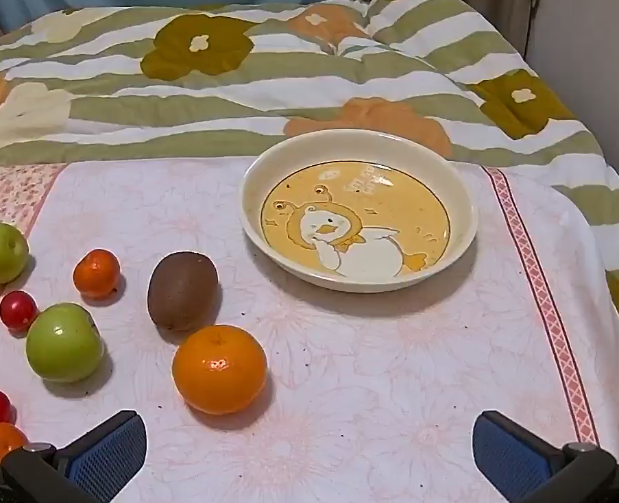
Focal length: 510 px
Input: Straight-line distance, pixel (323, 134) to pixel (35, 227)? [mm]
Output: Close to 293 mm.
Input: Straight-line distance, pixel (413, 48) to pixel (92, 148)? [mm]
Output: Close to 759 mm.
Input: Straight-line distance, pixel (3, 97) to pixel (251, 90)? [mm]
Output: Close to 577 mm.
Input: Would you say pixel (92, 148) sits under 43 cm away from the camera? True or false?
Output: false
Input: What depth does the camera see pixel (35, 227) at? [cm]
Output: I'd say 44.1 cm.
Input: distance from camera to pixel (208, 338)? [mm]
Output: Somewhere near 308 mm.
